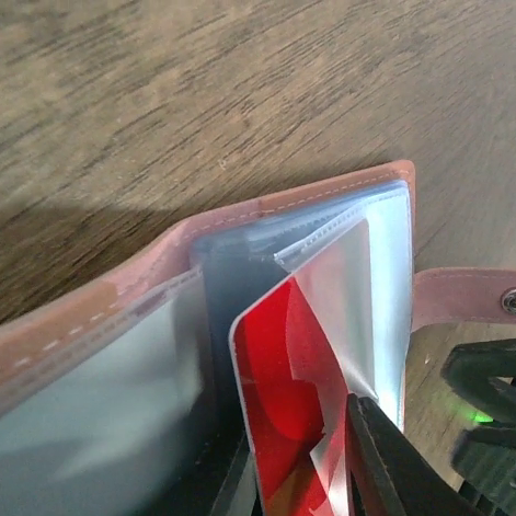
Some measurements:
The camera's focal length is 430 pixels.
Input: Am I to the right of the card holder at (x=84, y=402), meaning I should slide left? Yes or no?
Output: yes
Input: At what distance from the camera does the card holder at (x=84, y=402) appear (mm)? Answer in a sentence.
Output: The distance from the camera to the card holder at (x=84, y=402) is 61 millimetres.
